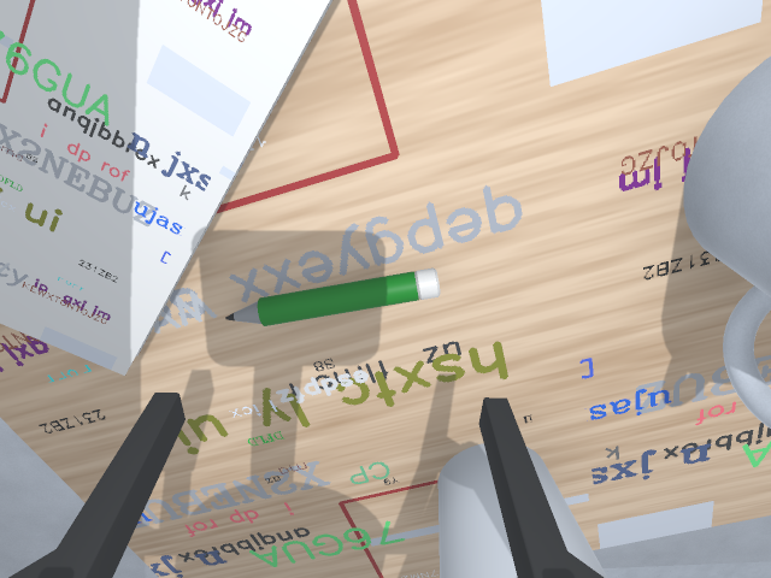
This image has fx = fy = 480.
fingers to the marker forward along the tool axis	0.049 meters
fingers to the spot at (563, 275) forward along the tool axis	0.062 meters
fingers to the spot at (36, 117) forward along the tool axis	0.044 meters
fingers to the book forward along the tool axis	0.044 meters
